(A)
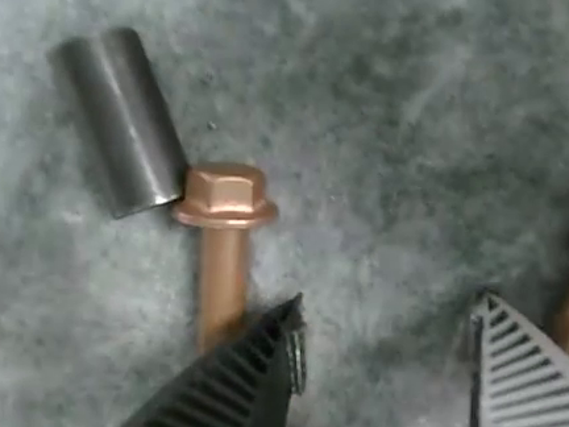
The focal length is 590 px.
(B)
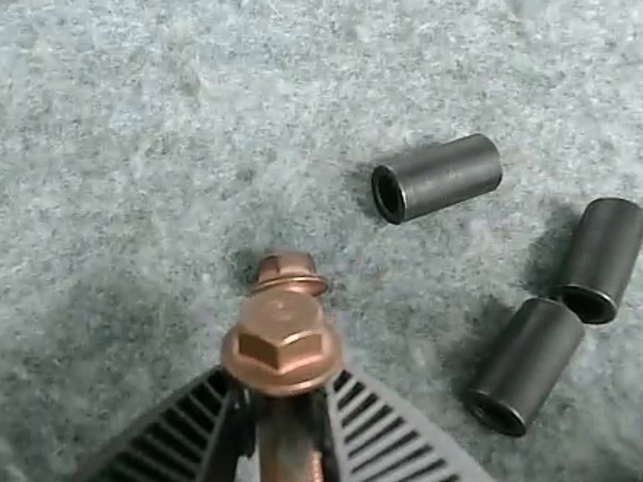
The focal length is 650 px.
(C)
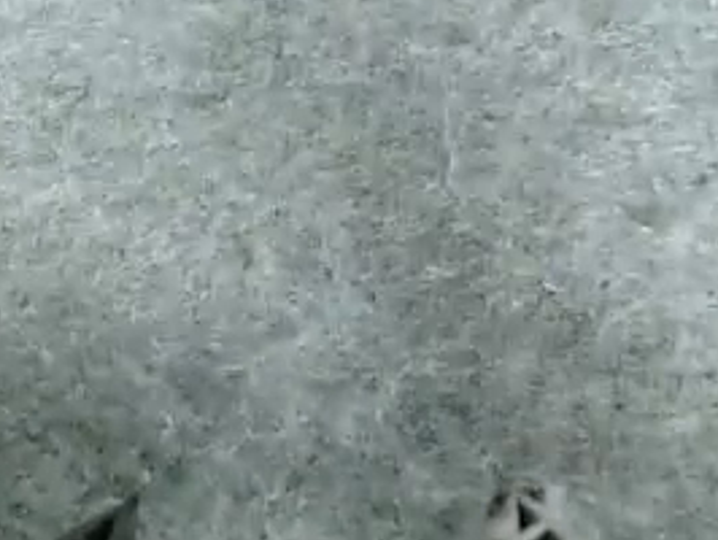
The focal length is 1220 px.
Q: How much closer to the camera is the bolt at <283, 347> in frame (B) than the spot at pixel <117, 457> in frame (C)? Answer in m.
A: 0.083 m
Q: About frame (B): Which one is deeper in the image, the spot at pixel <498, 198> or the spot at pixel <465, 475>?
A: The spot at pixel <498, 198>
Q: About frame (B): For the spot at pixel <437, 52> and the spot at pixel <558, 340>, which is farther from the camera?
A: The spot at pixel <437, 52>
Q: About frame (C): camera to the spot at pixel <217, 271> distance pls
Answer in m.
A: 0.203 m
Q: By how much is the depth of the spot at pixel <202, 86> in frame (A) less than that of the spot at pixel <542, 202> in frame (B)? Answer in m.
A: 0.081 m
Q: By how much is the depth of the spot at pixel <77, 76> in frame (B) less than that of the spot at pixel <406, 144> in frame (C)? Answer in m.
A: 0.029 m
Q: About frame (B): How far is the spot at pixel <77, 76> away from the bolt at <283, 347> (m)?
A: 0.126 m
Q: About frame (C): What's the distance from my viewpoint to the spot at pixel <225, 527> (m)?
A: 0.182 m
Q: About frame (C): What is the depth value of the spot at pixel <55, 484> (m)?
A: 0.183 m
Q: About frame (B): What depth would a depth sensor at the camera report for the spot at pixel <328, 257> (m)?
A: 0.179 m
